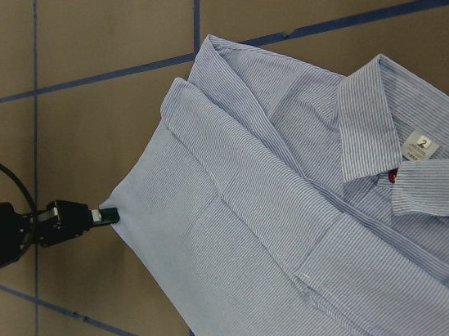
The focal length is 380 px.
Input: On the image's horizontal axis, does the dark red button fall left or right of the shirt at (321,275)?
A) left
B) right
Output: B)
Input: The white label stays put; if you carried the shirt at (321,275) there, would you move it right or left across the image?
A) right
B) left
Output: A)
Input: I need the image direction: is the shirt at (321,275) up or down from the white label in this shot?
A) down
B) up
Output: A)
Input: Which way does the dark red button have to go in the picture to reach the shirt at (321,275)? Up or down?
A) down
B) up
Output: A)
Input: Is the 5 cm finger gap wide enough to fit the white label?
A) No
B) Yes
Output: B)
